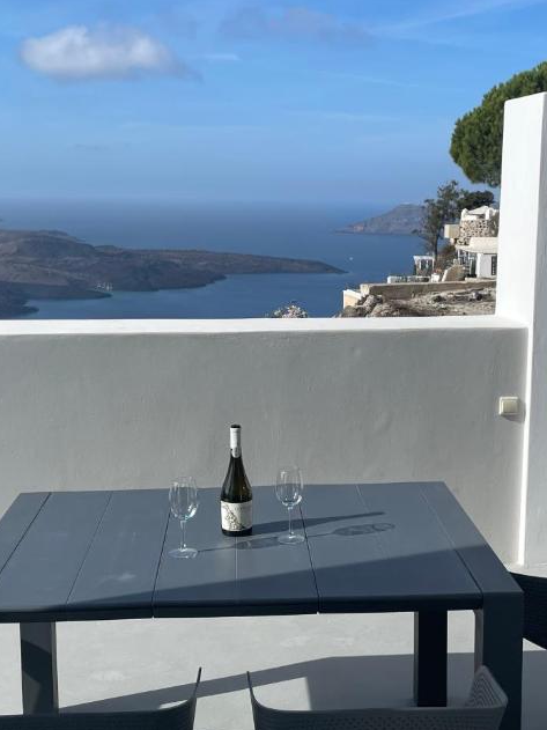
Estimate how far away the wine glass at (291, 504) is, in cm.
304.7
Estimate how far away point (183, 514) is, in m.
2.961
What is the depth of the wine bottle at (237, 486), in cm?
307.4
